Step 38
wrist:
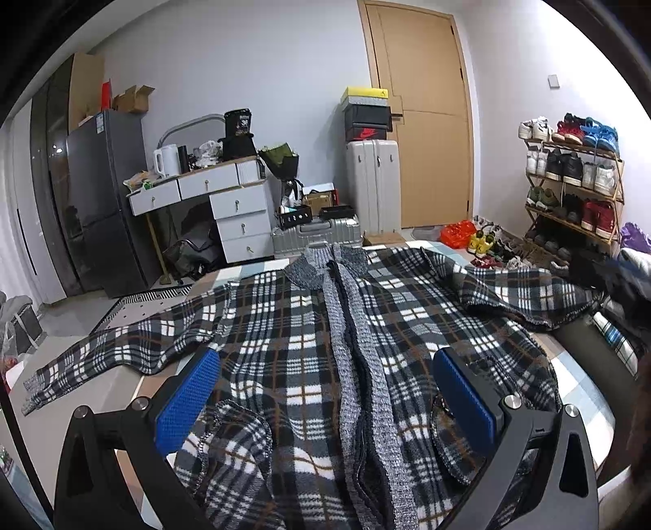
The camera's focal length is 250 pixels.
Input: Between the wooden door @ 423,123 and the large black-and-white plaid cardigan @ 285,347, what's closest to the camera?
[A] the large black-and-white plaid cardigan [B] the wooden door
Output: [A]
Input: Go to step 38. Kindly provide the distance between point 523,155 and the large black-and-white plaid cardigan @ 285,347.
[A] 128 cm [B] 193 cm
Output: [B]
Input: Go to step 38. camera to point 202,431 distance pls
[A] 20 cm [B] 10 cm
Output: [A]
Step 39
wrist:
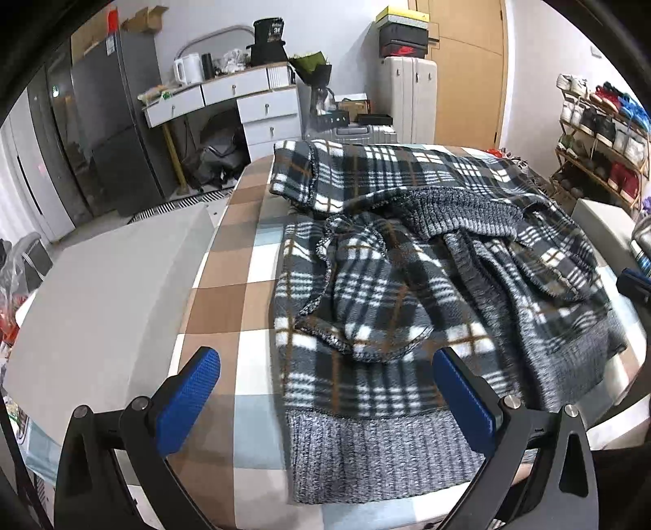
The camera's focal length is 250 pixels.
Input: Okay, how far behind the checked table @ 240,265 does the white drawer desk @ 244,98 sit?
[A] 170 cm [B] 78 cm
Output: [B]
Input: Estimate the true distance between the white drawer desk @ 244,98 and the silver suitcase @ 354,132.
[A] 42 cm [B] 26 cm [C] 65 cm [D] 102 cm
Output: [C]
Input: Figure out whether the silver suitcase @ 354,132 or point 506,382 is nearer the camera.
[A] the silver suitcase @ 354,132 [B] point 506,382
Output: [B]
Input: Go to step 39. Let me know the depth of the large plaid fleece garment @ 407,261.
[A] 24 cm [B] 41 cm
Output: [A]
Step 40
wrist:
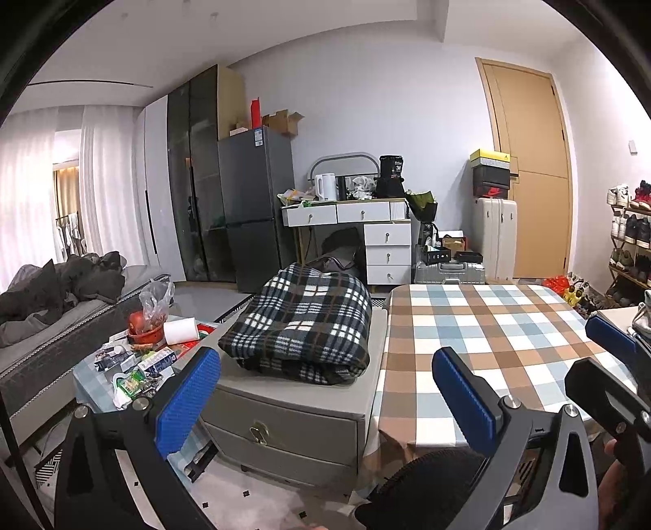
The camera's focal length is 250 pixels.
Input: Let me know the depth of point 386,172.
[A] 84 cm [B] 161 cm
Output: [B]
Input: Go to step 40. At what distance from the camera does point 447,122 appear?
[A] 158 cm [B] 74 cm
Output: [A]
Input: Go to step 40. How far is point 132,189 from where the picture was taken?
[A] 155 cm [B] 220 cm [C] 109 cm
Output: [B]
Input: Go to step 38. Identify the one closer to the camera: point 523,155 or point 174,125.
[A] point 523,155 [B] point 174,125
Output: [A]
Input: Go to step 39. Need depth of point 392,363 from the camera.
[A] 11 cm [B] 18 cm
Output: [B]
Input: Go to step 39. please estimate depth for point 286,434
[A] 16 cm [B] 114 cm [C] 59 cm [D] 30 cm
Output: [A]
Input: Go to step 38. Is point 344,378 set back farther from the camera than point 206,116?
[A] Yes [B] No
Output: [B]
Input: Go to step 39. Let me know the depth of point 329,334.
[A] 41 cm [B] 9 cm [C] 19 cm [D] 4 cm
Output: [C]
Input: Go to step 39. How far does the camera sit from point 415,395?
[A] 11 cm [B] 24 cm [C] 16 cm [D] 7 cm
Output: [C]
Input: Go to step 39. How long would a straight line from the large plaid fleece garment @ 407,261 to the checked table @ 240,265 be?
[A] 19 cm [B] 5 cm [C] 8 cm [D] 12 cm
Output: [A]
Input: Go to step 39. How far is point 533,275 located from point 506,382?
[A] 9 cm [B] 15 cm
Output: [B]
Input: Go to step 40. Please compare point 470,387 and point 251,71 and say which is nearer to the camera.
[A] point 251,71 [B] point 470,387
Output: [B]
